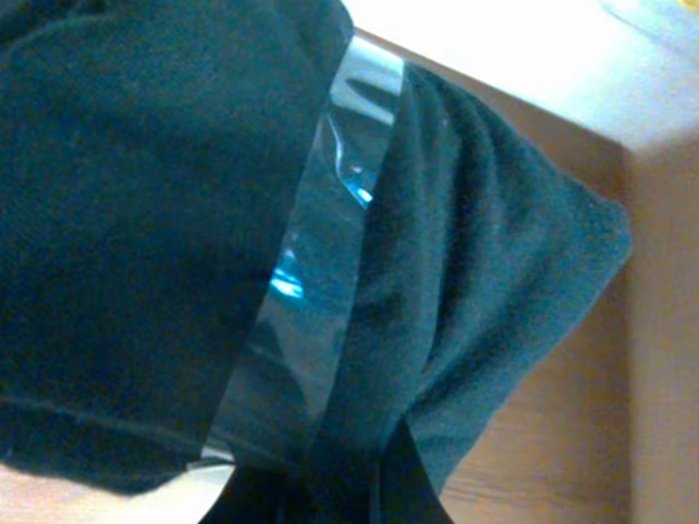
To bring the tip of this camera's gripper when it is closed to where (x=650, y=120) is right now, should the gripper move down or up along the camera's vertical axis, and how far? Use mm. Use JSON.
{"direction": "up", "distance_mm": 198}

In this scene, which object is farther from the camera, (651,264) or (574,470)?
(651,264)

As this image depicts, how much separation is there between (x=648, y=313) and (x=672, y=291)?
0.03m

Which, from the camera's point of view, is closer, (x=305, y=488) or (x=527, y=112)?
(x=305, y=488)

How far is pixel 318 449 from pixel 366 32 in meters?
0.47

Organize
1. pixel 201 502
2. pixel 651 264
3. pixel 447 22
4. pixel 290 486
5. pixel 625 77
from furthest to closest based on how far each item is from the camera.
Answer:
pixel 651 264 → pixel 625 77 → pixel 447 22 → pixel 201 502 → pixel 290 486

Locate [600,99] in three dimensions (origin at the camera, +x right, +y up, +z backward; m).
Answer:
(0.275, 0.179, -0.547)

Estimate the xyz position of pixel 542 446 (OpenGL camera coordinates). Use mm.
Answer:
(185, -178, -475)

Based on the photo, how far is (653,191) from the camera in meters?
0.60

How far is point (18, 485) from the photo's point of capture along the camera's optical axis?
276mm

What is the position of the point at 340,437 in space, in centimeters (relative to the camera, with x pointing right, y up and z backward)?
(-0.2, -2.9, -7.8)

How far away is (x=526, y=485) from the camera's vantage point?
457mm

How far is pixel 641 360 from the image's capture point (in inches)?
21.86

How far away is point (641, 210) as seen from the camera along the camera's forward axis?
603 millimetres

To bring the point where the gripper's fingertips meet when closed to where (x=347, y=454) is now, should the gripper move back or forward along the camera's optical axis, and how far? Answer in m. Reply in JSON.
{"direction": "back", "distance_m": 0.021}

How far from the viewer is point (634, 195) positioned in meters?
0.61

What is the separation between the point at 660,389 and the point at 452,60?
41.4 cm

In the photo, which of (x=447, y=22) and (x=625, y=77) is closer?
(x=447, y=22)

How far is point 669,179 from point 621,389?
0.25 meters

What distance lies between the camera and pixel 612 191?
0.60 meters

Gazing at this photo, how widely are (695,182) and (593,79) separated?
0.17 meters

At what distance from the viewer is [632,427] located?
21.15 inches

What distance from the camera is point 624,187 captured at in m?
0.61

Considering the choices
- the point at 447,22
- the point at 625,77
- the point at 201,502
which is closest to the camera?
the point at 201,502

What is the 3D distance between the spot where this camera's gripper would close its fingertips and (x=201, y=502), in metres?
0.28

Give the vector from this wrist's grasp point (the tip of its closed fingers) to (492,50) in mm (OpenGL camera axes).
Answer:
(151, 246, -390)
